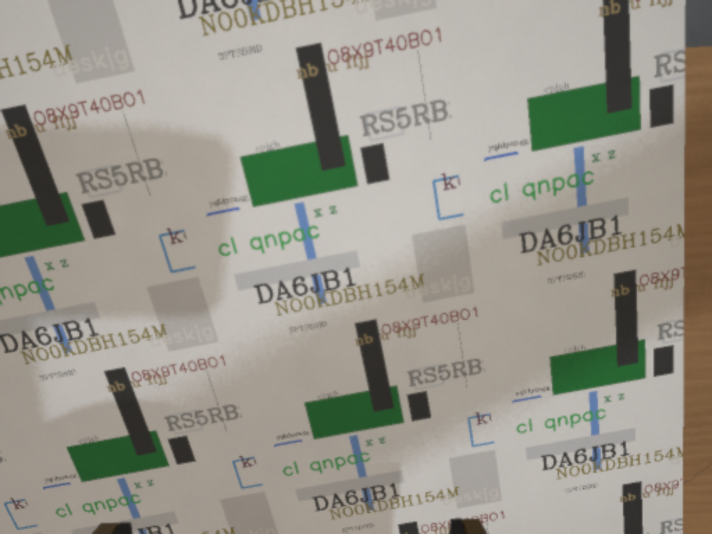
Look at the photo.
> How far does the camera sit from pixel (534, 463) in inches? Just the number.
5.7
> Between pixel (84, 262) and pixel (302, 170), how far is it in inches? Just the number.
2.2
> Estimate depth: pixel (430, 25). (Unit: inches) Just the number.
4.3
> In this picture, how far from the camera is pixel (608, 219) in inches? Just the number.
4.9
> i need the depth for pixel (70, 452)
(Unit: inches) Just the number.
5.5
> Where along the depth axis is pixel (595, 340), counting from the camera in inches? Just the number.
5.3
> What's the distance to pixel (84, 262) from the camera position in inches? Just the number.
4.9
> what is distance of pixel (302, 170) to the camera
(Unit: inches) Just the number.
4.6
